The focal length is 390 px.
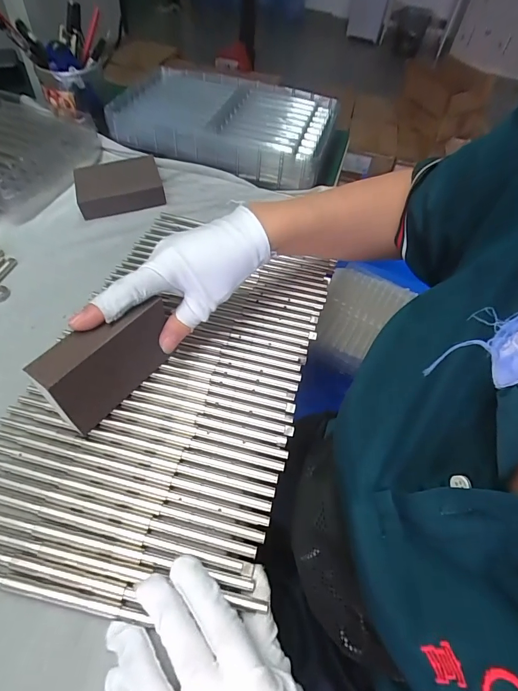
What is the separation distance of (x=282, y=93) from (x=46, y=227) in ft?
1.235

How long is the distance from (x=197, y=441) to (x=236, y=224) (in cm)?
16.9

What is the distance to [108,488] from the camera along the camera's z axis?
0.269 metres

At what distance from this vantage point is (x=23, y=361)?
33.2 centimetres

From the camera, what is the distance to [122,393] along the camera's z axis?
0.306 meters

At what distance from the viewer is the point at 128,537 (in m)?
0.252

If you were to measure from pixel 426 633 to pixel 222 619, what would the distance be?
10.5 centimetres

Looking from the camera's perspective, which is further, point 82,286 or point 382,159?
point 382,159

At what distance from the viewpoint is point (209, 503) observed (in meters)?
0.268

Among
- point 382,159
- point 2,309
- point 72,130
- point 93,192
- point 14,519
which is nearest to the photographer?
point 14,519

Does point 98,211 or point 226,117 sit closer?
point 98,211

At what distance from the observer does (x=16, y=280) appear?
38.6cm

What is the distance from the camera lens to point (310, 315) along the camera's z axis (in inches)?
14.83

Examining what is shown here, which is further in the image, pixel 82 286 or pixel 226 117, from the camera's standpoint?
pixel 226 117

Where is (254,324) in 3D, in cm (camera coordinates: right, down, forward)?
(-0.5, -2.0, 36.7)

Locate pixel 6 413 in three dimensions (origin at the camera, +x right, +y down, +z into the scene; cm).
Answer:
(-19.5, 5.3, 29.9)

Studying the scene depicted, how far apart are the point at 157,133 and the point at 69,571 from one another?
0.489 m

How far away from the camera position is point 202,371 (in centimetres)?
33.1

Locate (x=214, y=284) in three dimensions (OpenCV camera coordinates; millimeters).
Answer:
(-34, -46, 290)

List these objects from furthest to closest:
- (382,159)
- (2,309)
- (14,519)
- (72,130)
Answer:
(382,159) > (72,130) > (2,309) > (14,519)

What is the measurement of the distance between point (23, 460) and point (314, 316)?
10.52 inches

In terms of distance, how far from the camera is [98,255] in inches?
16.43

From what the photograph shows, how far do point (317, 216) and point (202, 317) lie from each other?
130 millimetres
